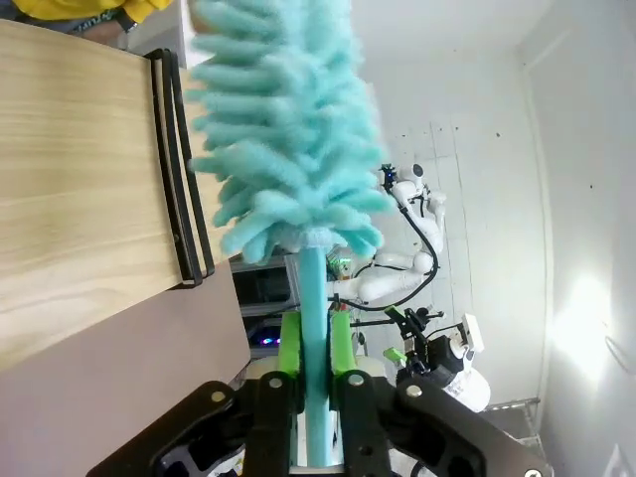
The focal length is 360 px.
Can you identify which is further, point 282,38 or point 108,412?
point 108,412

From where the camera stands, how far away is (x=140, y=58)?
0.25 meters

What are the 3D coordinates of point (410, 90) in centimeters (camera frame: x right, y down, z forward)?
(85.0, -140.7, 304.7)

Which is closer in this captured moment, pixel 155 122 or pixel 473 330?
pixel 155 122

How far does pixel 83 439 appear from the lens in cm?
44.3

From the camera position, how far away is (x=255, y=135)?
11.5 centimetres

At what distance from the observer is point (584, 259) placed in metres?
2.22

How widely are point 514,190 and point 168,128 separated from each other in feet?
11.02

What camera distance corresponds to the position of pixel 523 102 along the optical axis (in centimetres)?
274.2

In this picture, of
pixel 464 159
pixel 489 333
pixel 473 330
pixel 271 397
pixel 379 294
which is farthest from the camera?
pixel 489 333

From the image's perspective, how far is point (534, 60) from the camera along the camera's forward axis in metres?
2.38

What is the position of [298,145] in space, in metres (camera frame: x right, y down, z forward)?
(-0.006, -0.032, 0.114)

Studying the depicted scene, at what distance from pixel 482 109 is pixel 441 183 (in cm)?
79.8

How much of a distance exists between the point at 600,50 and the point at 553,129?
103.3 centimetres

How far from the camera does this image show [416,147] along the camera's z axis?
3.17 metres

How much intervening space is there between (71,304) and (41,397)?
1.292ft

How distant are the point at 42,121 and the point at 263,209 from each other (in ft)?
0.54

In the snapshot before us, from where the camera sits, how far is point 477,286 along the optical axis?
3.30 m

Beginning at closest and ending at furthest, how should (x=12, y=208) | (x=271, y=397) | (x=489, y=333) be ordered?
1. (x=271, y=397)
2. (x=12, y=208)
3. (x=489, y=333)

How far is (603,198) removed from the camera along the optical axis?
1846mm

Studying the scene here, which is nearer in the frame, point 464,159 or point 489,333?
point 464,159

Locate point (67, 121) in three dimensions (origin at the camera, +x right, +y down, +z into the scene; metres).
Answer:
(-0.159, -0.077, 0.180)

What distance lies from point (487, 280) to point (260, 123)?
11.730 ft
